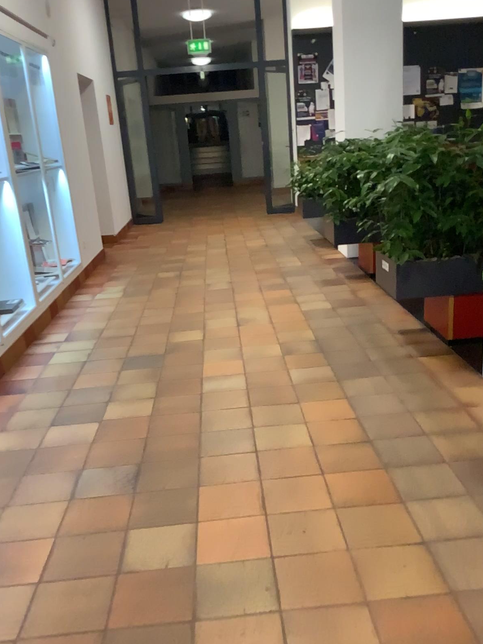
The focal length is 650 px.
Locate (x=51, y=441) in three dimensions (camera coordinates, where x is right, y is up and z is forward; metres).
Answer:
(-0.90, -0.56, 3.06)

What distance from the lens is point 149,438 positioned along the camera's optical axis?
300 cm

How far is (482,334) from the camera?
126 inches

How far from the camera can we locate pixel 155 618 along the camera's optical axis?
1860 millimetres

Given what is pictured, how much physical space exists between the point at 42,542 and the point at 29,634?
45 centimetres

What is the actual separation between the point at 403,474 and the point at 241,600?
2.98ft

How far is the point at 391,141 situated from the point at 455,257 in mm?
792

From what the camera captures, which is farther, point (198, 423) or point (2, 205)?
point (2, 205)

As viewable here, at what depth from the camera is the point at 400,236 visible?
3681 mm

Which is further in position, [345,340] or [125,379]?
[345,340]

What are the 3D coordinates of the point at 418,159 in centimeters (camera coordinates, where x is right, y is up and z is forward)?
(100, 91, 365)

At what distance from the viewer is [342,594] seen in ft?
6.20

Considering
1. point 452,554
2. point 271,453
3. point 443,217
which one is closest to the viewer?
point 452,554

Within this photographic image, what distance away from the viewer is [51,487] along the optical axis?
264 centimetres

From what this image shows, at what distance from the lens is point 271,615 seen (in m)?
1.83

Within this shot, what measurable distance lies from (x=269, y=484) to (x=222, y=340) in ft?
6.13

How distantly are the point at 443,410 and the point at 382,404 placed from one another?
0.29 metres

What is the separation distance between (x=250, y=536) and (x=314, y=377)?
4.88 feet

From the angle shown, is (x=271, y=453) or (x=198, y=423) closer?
(x=271, y=453)

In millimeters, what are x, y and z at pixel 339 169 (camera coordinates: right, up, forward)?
(619, 967, 4105)

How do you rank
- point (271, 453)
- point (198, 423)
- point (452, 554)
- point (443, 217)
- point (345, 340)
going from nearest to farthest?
point (452, 554) → point (271, 453) → point (198, 423) → point (443, 217) → point (345, 340)

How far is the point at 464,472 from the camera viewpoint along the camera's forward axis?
8.19 ft

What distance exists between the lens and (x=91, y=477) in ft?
8.80
